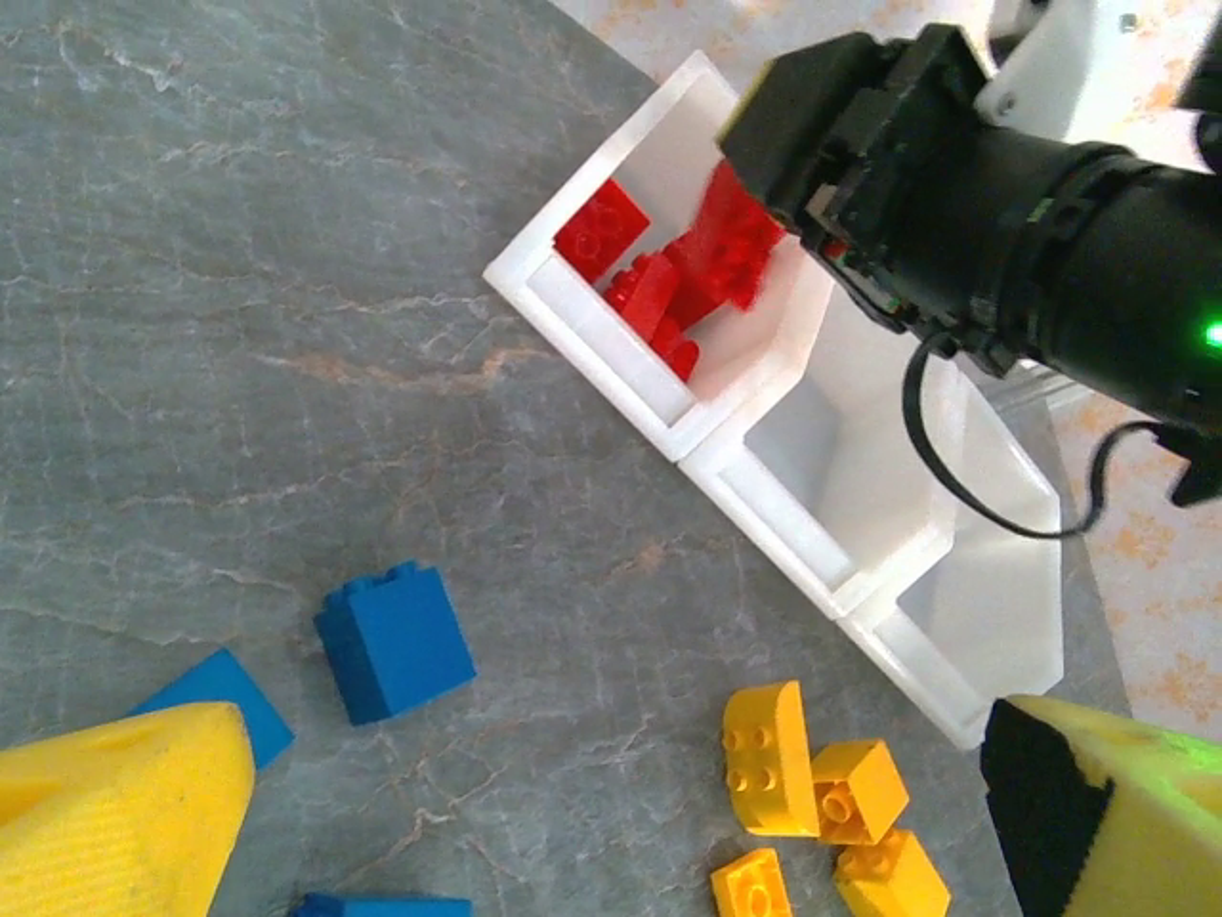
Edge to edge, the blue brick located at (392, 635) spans 42mm.
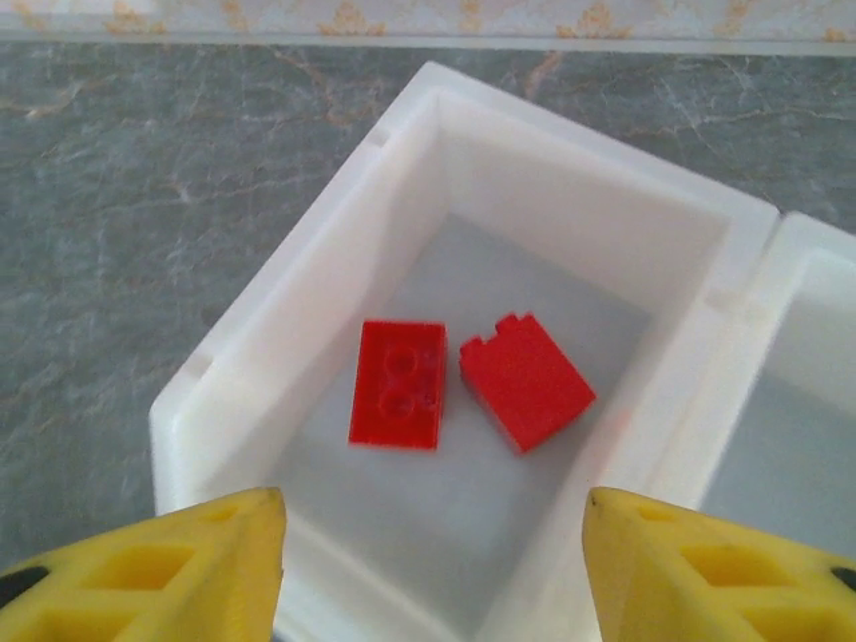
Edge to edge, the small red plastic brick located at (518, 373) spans 33mm.
